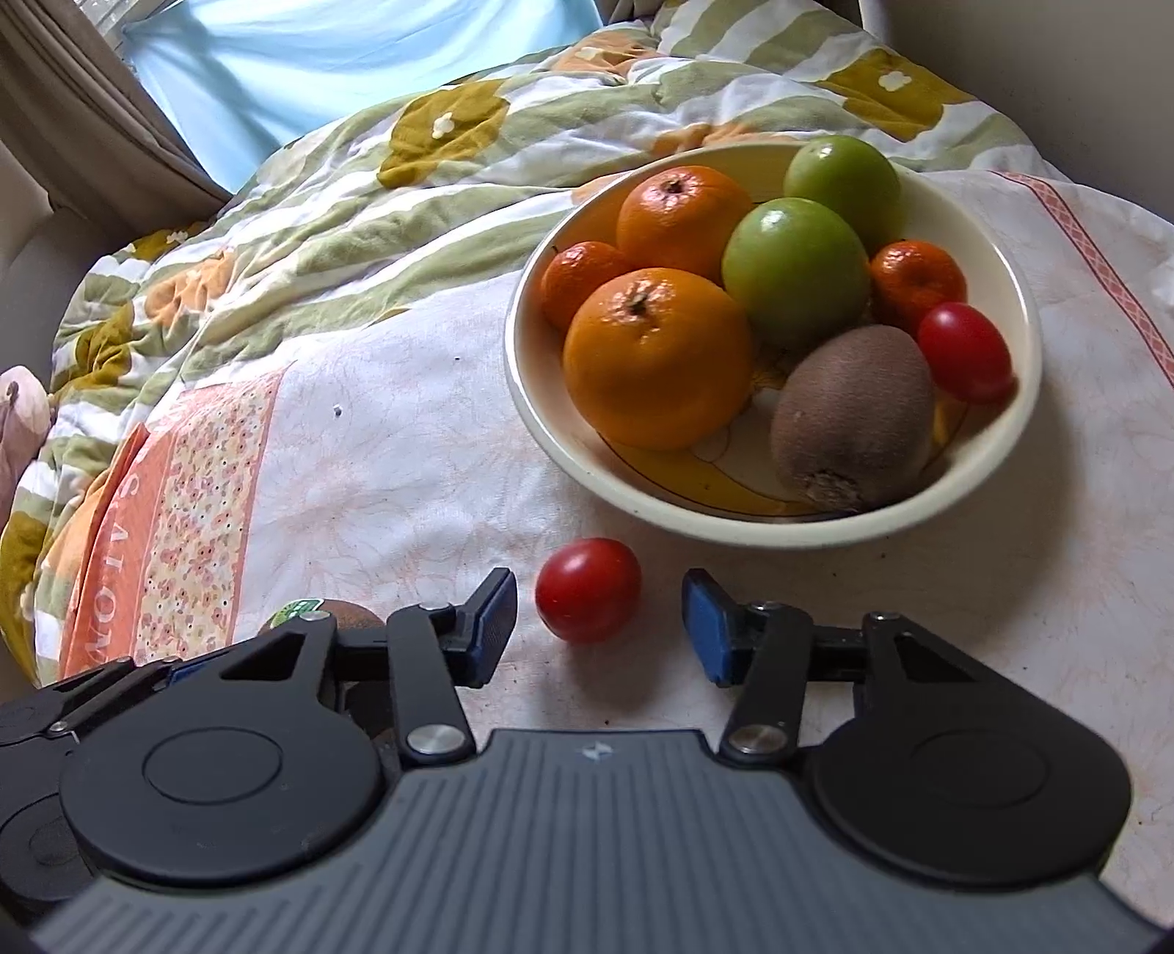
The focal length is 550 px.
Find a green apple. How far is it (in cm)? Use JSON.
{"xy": [792, 263], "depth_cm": 16.0}
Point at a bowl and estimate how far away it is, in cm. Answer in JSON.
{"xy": [719, 492], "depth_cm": 17.5}
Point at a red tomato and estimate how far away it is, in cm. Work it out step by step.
Position in the image: (588, 584)
Endpoints: (536, 590), (640, 590)
Size in pixels = 640 - 536 = 104 px
Actual size ≈ 3.1 cm
Distance from the camera = focal length × actual size / size in pixels = 550 × 3.1 / 104 = 16.4 cm
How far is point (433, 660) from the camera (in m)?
0.078
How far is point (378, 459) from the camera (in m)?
0.236
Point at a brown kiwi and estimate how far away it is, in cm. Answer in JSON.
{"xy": [853, 419], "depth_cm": 13.6}
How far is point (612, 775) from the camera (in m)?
0.052
